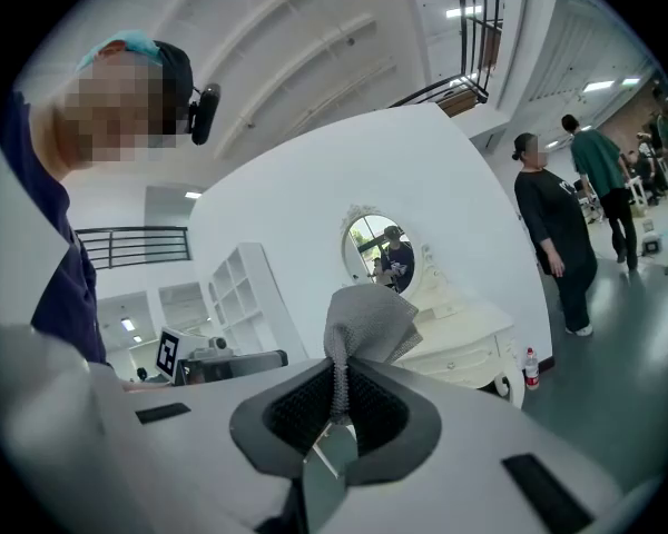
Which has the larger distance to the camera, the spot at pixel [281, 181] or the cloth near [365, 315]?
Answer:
the spot at pixel [281, 181]
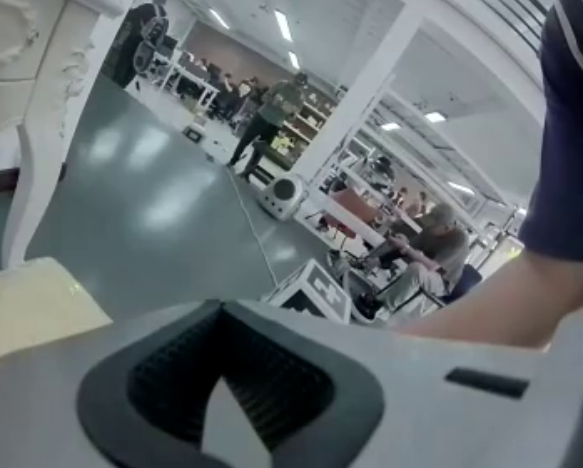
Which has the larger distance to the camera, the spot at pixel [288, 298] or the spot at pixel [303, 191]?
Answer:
the spot at pixel [303, 191]
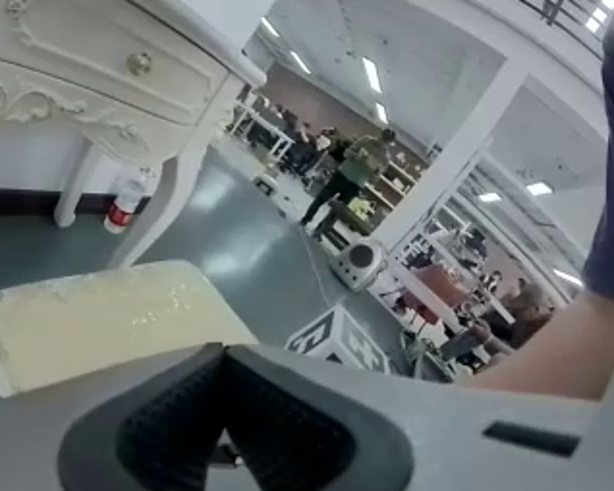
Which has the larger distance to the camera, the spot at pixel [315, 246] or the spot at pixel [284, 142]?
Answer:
the spot at pixel [284, 142]
